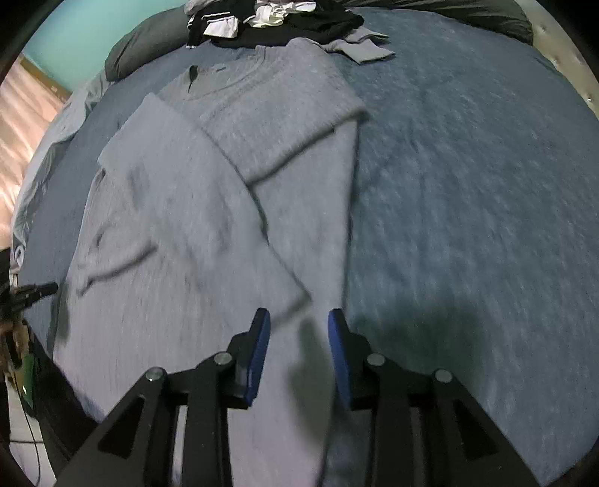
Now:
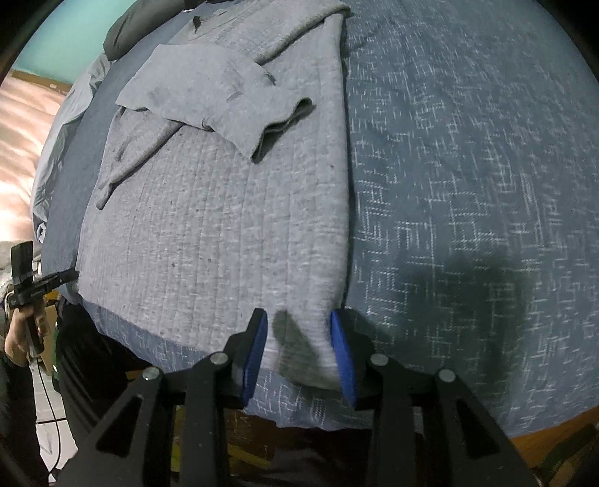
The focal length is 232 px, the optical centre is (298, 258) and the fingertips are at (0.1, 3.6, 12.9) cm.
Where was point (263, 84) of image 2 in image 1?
[254, 242]
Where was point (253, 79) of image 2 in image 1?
[242, 226]
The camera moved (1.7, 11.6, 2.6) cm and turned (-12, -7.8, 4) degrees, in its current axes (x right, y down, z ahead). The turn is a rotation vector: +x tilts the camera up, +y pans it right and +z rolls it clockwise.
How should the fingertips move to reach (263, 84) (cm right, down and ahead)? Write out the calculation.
In image 1: (254, 242)
Lens distortion: too large to triangulate
Depth by eye: about 18.4 cm
Right of the camera: about -3.5 cm
Down from the camera: about -17.5 cm
From the fingertips = (right, down, depth) - fingertips = (-3.5, -17.5, 18.4) - (0.1, 3.6, 12.9) = (-3.6, -21.1, 5.5) cm
Between the fingers? no
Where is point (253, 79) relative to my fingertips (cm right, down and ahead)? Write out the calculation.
In image 1: (242, 226)
Lens distortion: too large to triangulate
Depth by eye: about 19.3 cm
Right of the camera: about -4.9 cm
Down from the camera: about -19.4 cm
From the fingertips = (right, down, depth) - fingertips = (-4.9, -19.4, 19.3) - (0.1, 3.6, 12.9) = (-5.0, -23.0, 6.4) cm
Between the fingers? no
